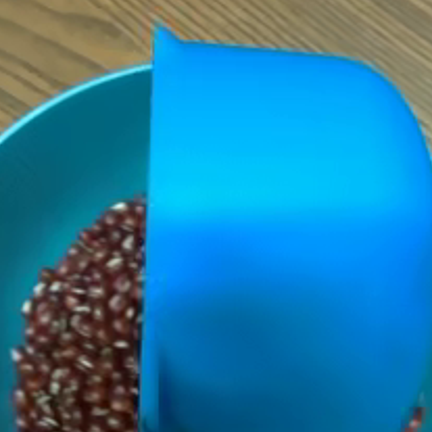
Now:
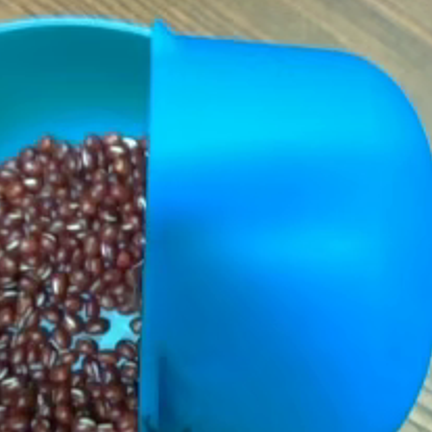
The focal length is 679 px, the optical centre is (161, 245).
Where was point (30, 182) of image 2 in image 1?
hidden
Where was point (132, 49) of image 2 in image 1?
hidden
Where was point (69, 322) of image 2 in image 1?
hidden
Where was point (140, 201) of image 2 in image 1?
hidden
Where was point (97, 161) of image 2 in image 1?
hidden
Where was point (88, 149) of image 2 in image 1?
hidden
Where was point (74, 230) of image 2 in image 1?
hidden
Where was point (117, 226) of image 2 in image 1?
hidden
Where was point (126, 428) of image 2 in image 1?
out of view
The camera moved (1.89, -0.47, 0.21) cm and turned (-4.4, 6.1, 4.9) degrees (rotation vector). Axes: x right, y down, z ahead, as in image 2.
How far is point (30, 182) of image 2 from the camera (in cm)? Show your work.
Same point in image 1: hidden, so can't triangulate
Depth ~ 23.4 cm
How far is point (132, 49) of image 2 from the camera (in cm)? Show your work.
Same point in image 1: hidden, so can't triangulate
Depth ~ 19.2 cm
